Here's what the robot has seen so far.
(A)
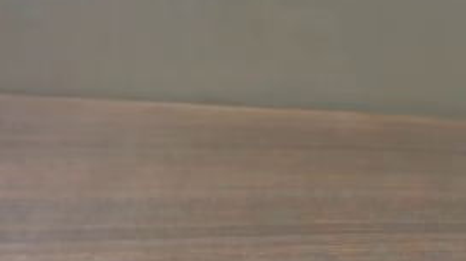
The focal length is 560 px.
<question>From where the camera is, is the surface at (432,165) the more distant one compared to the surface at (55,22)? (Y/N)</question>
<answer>N</answer>
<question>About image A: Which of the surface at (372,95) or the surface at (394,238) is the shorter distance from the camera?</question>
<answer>surface at (394,238)</answer>
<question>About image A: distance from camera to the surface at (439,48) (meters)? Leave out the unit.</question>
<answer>0.600</answer>
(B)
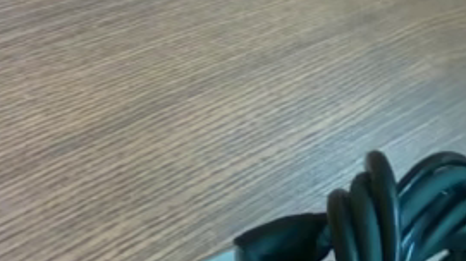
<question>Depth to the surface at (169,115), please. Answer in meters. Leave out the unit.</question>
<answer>0.281</answer>
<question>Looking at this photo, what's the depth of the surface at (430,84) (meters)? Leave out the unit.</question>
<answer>0.341</answer>
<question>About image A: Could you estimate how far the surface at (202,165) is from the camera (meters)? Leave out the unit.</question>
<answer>0.509</answer>
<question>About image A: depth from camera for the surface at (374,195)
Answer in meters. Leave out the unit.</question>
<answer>0.465</answer>
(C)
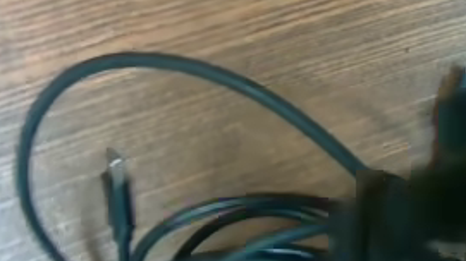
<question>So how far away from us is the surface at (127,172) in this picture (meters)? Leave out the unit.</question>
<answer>0.233</answer>
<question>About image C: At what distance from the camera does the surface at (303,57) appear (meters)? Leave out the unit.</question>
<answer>0.240</answer>
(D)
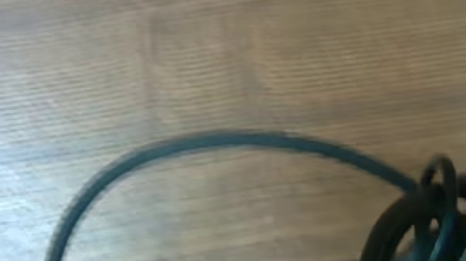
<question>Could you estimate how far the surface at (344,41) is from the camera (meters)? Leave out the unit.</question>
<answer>0.216</answer>
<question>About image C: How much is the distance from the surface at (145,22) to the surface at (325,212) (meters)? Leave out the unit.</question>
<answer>0.105</answer>
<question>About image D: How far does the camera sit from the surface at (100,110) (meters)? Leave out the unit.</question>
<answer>0.224</answer>
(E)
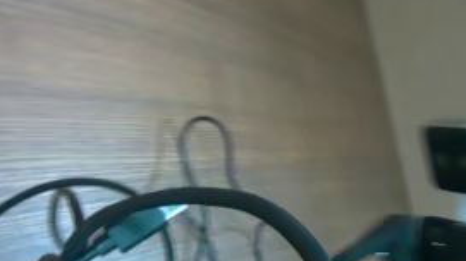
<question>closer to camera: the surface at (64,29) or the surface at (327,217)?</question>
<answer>surface at (64,29)</answer>
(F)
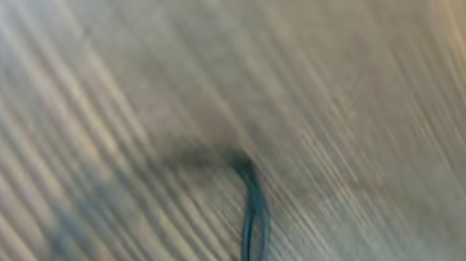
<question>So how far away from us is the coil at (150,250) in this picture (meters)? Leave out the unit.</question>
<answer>0.229</answer>
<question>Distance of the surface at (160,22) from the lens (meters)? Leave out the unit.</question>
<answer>0.210</answer>
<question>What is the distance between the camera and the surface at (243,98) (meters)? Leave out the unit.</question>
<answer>0.220</answer>
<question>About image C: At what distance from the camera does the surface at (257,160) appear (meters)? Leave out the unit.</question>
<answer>0.236</answer>
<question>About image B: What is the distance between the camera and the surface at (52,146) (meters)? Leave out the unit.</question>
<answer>0.260</answer>
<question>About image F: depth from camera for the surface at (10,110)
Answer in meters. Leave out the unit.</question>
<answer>0.210</answer>
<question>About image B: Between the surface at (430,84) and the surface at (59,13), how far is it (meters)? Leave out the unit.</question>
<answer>0.211</answer>
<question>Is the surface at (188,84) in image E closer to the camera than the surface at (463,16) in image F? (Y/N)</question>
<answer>N</answer>
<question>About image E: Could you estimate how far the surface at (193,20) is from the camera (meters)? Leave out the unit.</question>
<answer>0.525</answer>
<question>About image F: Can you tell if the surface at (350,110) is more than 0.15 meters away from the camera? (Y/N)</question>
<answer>Y</answer>
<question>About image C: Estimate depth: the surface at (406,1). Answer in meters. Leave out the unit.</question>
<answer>0.245</answer>
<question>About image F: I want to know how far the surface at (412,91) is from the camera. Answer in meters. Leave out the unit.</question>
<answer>0.230</answer>
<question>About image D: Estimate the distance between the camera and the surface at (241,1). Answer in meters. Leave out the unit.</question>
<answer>0.225</answer>
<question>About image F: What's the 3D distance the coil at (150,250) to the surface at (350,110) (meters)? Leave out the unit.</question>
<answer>0.097</answer>
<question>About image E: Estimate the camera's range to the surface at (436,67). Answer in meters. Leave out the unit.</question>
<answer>0.959</answer>
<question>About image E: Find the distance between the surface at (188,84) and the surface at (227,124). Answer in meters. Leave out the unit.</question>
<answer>0.058</answer>
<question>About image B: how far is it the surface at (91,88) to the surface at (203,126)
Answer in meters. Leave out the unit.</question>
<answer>0.052</answer>
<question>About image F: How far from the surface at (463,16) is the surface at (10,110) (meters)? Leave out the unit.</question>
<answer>0.176</answer>
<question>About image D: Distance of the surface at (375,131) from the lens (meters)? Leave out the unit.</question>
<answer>0.207</answer>
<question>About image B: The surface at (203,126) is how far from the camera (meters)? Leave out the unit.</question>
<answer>0.284</answer>
